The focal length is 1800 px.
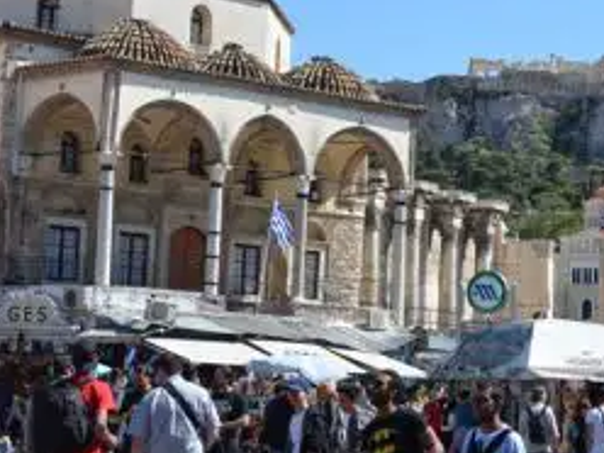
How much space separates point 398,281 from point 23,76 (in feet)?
38.1

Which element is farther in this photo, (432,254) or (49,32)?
(432,254)

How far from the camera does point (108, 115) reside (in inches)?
1707

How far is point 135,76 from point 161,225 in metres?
5.95

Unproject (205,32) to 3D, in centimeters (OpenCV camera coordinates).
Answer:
(-265, -534, 4984)

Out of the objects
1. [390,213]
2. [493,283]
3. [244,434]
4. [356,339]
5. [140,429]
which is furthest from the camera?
[390,213]

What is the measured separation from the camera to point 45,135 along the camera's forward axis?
46.5 m

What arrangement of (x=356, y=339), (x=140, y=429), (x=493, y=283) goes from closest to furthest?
1. (x=140, y=429)
2. (x=493, y=283)
3. (x=356, y=339)

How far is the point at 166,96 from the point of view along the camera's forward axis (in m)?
44.1

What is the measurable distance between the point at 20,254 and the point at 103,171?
390cm

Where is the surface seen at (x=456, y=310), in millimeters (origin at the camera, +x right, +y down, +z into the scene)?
(4776, 2602, 55517)

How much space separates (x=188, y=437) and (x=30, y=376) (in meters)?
27.7

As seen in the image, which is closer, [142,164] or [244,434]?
[244,434]

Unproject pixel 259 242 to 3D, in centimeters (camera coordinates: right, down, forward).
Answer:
(-117, 43, 4994)

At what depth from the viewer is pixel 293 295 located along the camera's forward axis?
1829 inches

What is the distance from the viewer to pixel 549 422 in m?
23.2

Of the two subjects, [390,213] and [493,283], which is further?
[390,213]

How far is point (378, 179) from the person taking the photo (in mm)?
51410

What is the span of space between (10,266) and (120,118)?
513 centimetres

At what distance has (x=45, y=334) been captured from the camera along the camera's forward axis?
40515mm

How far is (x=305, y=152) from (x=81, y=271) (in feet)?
21.4

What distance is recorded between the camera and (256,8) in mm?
50957

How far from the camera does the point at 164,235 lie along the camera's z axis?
4838cm
